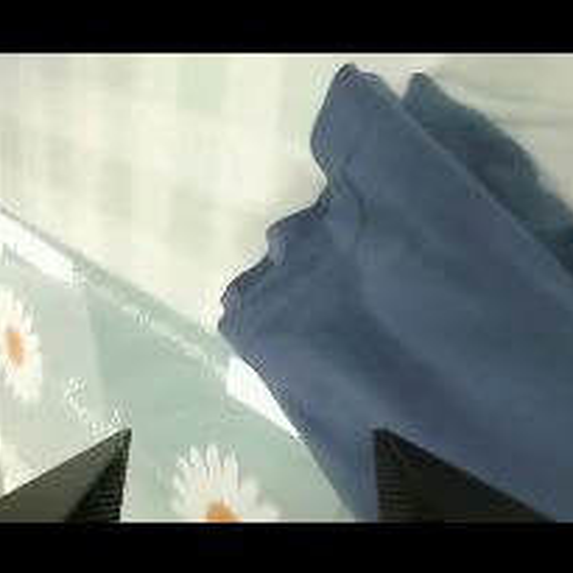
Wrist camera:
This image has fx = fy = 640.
Let me know the depth of pixel (127,163). -> 16.6in
How much is the distance from pixel (512,459) to pixel (507,317)? -> 2.3in
How far from the camera would you say pixel (512,459) is? -> 10.3in
Tell me how far into the scene pixel (507,317) sits, measured from the camera. -> 10.0in
Pixel (127,163) is how far from pixel (163,247)? -> 2.4in
How far back from the lens is pixel (378,88)? -> 10.8in
Of pixel (289,409) and pixel (143,177), which lies nearer to the camera? -> Pixel (289,409)
Estimate the camera's range to pixel (163,247). -> 16.3in
